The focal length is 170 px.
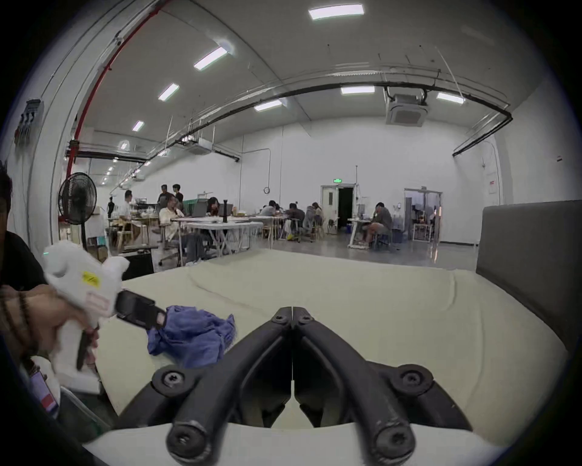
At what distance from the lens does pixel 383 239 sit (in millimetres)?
4533

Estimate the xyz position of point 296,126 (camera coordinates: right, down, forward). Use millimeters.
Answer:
(247, -5125, 7304)

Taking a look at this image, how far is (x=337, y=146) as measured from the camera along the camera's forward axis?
6.658 meters

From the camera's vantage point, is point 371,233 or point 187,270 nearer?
point 187,270

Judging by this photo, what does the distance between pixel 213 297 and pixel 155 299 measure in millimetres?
251

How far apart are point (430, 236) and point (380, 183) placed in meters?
3.061

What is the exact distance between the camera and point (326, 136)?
680.7 cm

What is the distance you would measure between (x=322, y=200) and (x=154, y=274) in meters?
6.987

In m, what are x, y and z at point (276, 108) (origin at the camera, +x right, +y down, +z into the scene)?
(-0.586, -5.239, 6.003)

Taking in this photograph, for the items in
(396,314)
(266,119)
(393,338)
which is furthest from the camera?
(266,119)

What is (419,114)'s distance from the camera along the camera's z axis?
2.562 m

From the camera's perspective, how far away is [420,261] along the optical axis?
118.43 inches

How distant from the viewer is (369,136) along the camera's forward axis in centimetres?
604.2

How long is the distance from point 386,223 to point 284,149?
6.047 metres

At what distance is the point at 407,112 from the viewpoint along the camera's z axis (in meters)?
2.641

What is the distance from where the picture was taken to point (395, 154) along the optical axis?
5.700m

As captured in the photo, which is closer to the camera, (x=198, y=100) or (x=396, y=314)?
(x=396, y=314)

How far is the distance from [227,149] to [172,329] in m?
10.567

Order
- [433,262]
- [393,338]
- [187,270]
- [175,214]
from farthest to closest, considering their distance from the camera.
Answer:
[433,262], [175,214], [187,270], [393,338]

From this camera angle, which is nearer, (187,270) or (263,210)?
(187,270)

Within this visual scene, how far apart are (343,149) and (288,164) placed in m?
2.626

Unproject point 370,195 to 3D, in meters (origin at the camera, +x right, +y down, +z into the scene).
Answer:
(3.188, -1.519, 6.355)

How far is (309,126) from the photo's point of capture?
22.197 ft
